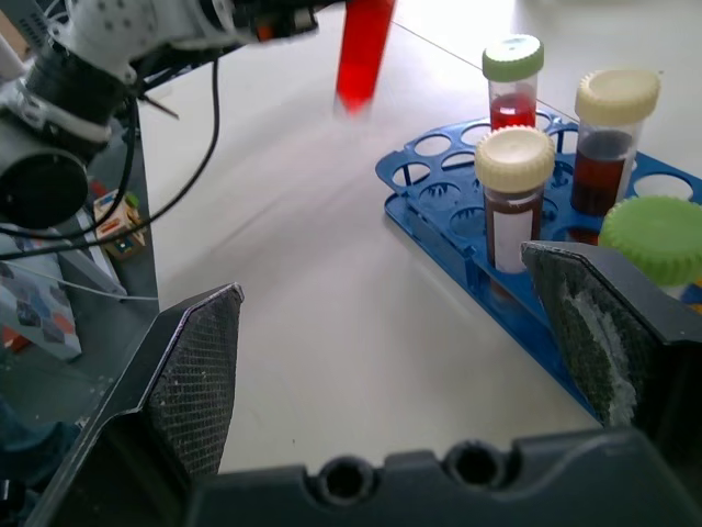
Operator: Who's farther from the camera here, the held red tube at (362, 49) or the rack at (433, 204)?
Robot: The rack is farther.
